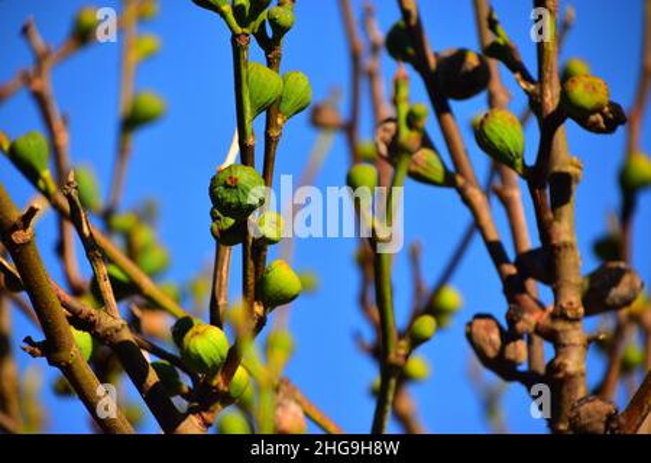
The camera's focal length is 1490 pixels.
What's the depth to the unripe fig at x=501, y=138, in inches? Round it. Digits only.
32
What distance is there between the unripe fig at x=501, y=138 and the spot at pixel x=222, y=258, in inches? Round it. Digits only.
7
what depth is the spot at pixel x=116, y=337 at
Give it in inches. Round it. Digits only.
27
What's the range from the camera to the spot at pixel x=222, y=258, in inches? Round it. Digits only.
29
